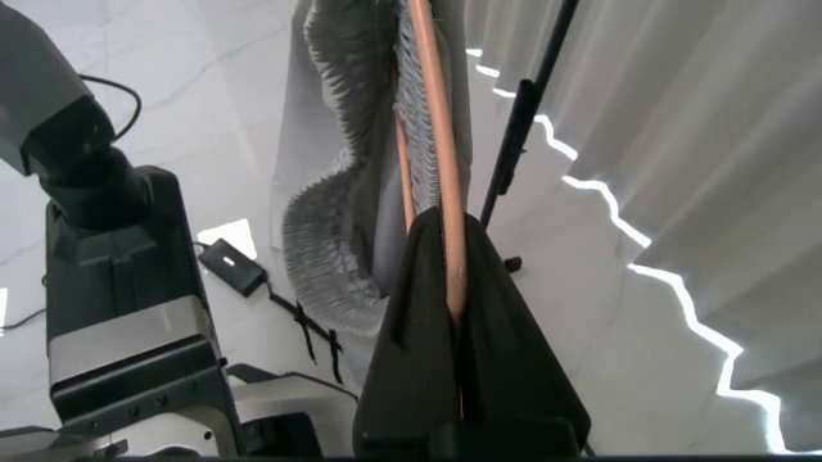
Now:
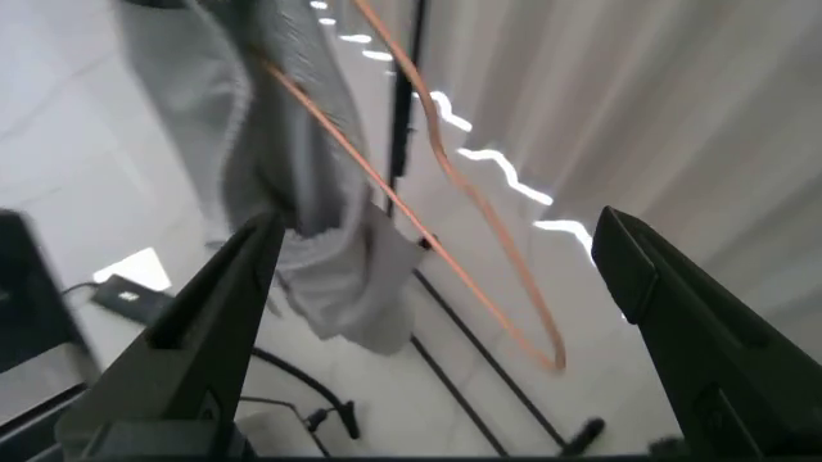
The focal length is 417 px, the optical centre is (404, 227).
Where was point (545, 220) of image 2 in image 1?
[640, 264]
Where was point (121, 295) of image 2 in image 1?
[224, 259]
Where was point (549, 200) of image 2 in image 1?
[647, 243]
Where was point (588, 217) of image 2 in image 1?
[689, 271]
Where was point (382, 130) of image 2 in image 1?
[484, 144]
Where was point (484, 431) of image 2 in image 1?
out of view
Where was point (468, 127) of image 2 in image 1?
[574, 156]
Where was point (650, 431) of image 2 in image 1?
out of view
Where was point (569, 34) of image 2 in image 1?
[709, 71]
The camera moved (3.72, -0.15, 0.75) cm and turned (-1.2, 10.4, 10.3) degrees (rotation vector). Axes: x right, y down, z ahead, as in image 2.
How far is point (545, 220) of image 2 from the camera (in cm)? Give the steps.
Same point in image 1: (640, 264)
Lens distortion: small
Without the rotation = (640, 264) rotated by (1.2, -10.4, -10.3) degrees = (550, 220)
Disparity in x = 550 - 545 = 5 px, too small to triangulate
Estimated depth ~ 143.5 cm
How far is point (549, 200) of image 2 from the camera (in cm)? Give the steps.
Same point in image 1: (647, 243)
Lens distortion: small
Without the rotation = (647, 243) rotated by (1.2, -10.4, -10.3) degrees = (553, 200)
Disparity in x = 553 - 549 = 4 px, too small to triangulate
Estimated depth ~ 145.6 cm
